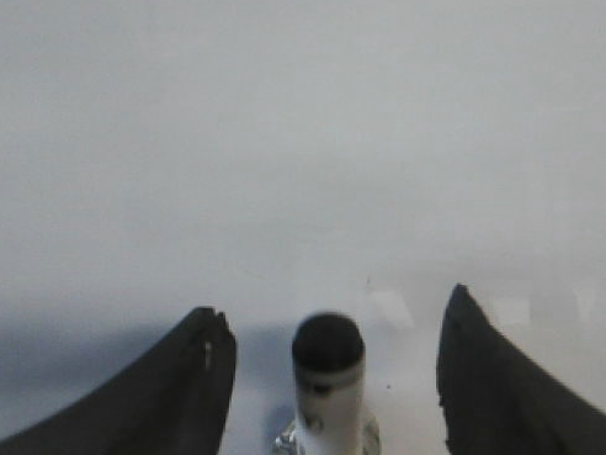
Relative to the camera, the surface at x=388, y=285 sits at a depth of 15.4 centimeters.
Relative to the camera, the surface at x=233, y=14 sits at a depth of 13.4 centimeters.
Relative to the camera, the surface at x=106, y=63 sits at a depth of 13.7 centimeters.
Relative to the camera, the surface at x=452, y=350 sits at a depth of 10.9 centimeters.
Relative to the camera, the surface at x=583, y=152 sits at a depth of 14.6 centimeters.
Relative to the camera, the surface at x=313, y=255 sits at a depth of 15.0 centimeters.
